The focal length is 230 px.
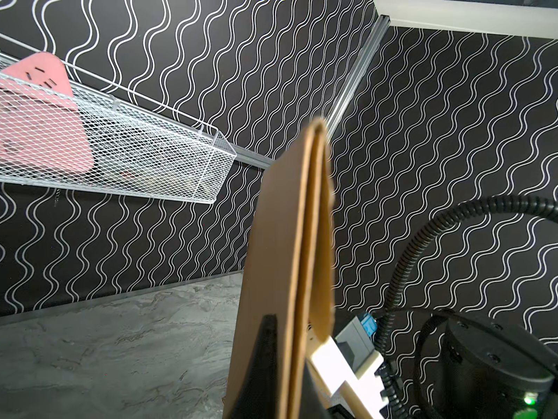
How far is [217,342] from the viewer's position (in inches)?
22.95

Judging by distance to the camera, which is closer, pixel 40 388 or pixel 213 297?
pixel 40 388

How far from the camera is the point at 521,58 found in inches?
21.05

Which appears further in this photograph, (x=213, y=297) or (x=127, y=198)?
(x=213, y=297)

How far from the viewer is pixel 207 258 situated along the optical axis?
76.0cm

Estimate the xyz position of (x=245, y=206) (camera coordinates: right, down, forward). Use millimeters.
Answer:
(-110, -10, 773)

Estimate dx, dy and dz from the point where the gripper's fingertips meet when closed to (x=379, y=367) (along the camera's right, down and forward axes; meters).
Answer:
(0.072, 0.060, 0.076)

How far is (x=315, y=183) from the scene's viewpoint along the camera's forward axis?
3.44 inches

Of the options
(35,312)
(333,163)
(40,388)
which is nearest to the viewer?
(40,388)

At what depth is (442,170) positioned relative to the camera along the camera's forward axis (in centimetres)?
62.2

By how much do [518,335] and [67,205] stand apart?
62.4 cm

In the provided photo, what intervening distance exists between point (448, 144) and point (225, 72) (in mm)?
595

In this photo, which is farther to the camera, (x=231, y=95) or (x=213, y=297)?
(x=213, y=297)

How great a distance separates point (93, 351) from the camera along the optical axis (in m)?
0.439

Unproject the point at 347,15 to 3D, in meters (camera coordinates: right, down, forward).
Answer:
(0.201, -0.534, 0.664)

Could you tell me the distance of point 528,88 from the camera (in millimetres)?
524

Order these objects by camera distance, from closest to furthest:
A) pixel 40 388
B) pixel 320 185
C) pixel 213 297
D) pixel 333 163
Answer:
pixel 320 185 → pixel 40 388 → pixel 213 297 → pixel 333 163

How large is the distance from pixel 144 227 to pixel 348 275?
60.2 centimetres

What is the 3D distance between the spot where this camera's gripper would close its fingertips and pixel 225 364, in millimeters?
545

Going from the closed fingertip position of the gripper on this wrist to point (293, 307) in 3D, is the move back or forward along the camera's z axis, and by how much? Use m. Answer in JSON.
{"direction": "back", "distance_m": 0.019}

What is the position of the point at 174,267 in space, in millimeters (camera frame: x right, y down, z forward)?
(-296, 152, 676)

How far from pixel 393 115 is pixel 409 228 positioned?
329 mm

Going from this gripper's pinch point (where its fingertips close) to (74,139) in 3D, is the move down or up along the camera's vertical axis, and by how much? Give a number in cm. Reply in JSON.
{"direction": "up", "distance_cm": 12.1}

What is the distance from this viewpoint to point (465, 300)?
1.887ft

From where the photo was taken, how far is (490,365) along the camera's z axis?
161 mm

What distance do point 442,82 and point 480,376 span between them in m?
0.719

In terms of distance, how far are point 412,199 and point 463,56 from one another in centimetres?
38.1
